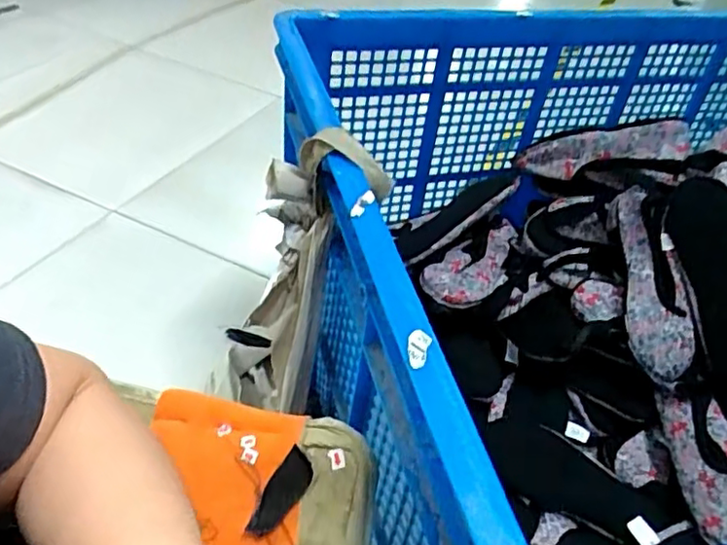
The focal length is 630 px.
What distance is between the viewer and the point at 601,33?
886mm

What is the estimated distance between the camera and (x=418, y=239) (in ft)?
2.736

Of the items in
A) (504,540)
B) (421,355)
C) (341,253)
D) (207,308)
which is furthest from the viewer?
(207,308)

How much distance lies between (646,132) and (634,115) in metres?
0.090

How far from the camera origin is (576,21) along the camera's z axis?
0.855m

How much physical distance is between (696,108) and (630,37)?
0.202m

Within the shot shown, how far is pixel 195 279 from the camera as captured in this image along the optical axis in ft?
3.955

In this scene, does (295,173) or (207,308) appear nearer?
(295,173)

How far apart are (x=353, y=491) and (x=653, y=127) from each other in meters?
0.733

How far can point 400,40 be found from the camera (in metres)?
0.711

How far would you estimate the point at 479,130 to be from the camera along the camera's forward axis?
0.877 meters

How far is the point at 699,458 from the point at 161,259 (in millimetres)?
955

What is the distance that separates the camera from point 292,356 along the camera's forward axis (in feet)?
2.064

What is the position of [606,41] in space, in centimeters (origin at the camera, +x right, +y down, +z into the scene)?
(34.8, -33.0, 89.8)

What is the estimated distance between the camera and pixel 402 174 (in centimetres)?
87.8

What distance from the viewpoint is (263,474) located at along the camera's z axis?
432 millimetres

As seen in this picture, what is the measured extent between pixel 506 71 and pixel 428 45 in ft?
0.457

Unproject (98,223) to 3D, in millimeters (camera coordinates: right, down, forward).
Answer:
(-515, -96, 1250)

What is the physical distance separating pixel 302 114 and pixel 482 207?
29.6 centimetres

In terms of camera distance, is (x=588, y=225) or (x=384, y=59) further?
(x=588, y=225)

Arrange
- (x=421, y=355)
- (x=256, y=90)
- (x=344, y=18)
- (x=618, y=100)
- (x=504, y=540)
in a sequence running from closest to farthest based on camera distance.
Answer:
1. (x=504, y=540)
2. (x=421, y=355)
3. (x=344, y=18)
4. (x=618, y=100)
5. (x=256, y=90)

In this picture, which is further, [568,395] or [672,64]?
[672,64]

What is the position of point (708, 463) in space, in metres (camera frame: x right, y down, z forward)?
(0.387, 0.214, 0.702)
